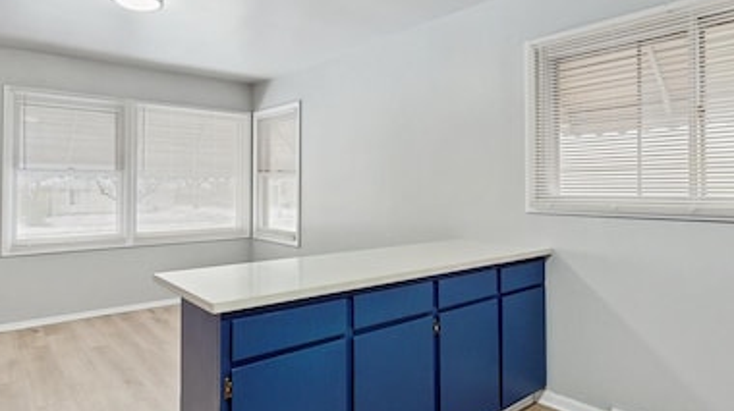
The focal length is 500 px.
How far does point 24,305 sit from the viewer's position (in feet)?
14.7

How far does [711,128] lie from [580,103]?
684 mm

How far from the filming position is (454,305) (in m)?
2.42

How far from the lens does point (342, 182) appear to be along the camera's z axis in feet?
15.0

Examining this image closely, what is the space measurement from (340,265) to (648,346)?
165 centimetres

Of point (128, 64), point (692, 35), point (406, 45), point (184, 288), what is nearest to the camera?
point (184, 288)

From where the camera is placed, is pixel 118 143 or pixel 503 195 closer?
pixel 503 195

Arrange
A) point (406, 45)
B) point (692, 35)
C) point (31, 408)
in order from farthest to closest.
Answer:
point (406, 45)
point (31, 408)
point (692, 35)

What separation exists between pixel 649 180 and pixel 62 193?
192 inches

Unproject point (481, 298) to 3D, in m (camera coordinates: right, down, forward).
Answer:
(0.59, 0.48, 2.56)

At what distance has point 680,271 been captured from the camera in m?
2.44

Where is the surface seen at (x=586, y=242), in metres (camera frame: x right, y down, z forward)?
(1.24, 0.21, 2.81)

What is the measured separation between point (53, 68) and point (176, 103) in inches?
45.2

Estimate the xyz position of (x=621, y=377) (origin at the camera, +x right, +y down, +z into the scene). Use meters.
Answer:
(1.36, 0.92, 2.66)

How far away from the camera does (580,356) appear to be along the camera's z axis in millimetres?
2832

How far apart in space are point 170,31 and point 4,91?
1694mm

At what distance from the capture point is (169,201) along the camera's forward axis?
5381 mm

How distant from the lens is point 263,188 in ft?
19.3

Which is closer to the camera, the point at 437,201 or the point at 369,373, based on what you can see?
the point at 369,373

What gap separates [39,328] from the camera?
447 cm

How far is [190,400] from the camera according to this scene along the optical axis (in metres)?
1.81

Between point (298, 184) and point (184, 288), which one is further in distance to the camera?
point (298, 184)

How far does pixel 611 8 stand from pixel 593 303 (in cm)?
163
